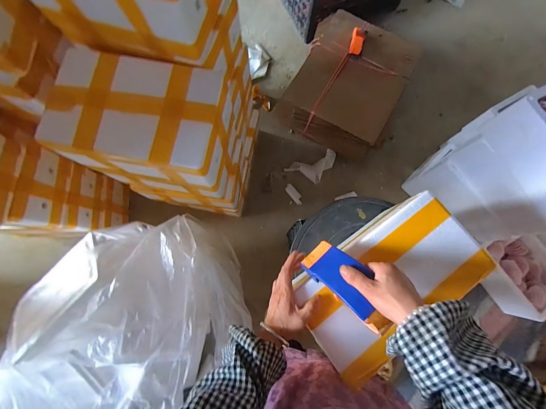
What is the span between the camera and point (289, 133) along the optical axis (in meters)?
1.237

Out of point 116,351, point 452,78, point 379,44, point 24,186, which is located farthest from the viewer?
point 452,78

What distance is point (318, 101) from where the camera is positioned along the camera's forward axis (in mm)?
1112

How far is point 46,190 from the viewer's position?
0.705 meters

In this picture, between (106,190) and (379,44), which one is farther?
(379,44)

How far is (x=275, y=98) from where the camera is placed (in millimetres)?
1289

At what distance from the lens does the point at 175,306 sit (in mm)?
761

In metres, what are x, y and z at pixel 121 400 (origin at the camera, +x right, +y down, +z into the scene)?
(-0.429, 0.553, 0.763)

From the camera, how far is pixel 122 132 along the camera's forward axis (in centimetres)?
54.1

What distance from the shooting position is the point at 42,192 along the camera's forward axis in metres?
0.694

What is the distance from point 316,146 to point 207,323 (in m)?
0.822

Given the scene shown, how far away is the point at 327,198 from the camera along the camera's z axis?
1172 mm

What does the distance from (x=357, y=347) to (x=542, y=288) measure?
1.065 meters

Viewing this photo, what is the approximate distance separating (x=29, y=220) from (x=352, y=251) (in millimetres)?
757

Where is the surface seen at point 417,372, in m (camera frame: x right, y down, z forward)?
(0.140, 0.163, 0.261)

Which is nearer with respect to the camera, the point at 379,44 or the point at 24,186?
the point at 24,186

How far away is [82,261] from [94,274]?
0.060m

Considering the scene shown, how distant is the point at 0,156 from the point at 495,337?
5.673 feet

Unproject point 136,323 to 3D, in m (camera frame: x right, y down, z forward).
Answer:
(-0.367, 0.321, 0.725)

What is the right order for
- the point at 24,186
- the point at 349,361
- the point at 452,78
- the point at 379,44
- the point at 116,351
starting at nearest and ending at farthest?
the point at 349,361 → the point at 24,186 → the point at 116,351 → the point at 379,44 → the point at 452,78

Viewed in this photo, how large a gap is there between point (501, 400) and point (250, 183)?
98.5 cm

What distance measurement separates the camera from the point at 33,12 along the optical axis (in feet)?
1.796
